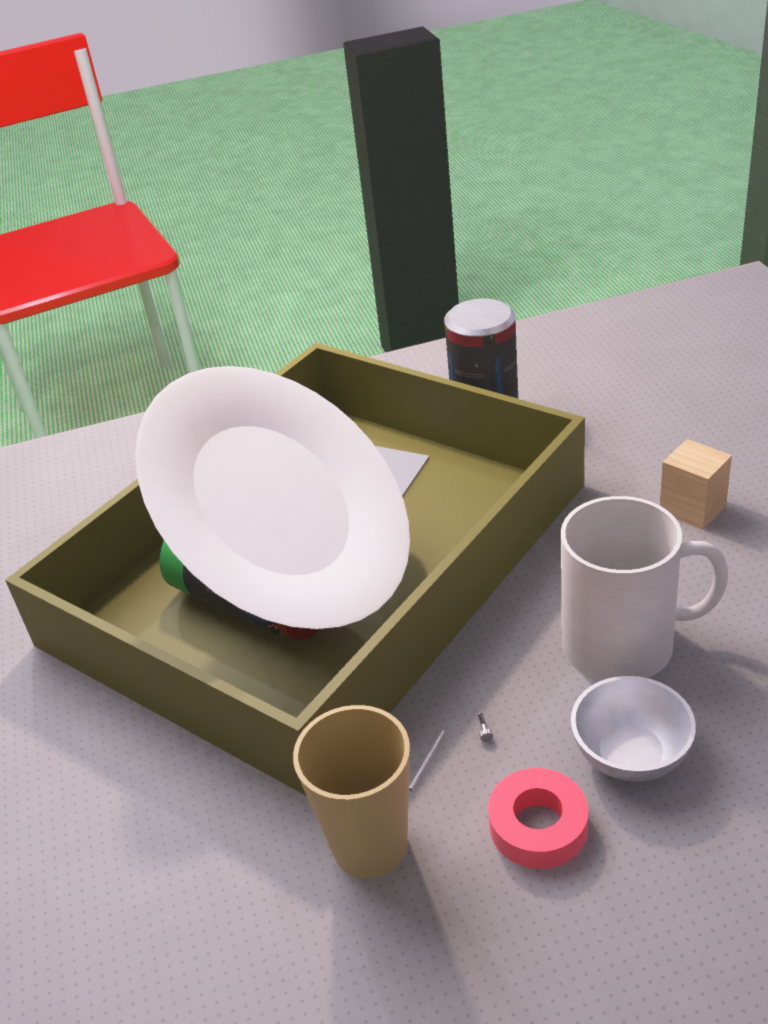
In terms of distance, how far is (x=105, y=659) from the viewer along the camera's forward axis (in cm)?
83.3

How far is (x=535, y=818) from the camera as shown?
726mm

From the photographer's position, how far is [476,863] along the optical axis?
0.70 metres

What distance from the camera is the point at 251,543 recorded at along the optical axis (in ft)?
2.69

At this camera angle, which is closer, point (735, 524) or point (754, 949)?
point (754, 949)

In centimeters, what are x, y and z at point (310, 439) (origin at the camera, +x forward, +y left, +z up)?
(90.7, 6.1, 6.0)

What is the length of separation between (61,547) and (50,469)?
0.24 meters

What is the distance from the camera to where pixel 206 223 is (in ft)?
11.99

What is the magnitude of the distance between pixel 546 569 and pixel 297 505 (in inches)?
8.53

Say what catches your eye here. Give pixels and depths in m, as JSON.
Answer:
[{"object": "plate", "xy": [272, 497], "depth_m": 0.854}]

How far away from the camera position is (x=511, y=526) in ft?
2.92

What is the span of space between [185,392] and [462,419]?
0.29 m

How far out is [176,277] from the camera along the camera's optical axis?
94.92 inches

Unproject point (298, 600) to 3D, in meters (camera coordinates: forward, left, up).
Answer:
(0.804, 0.063, -0.065)

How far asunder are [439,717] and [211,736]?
0.549ft

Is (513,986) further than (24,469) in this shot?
No

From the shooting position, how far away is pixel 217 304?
10.470ft
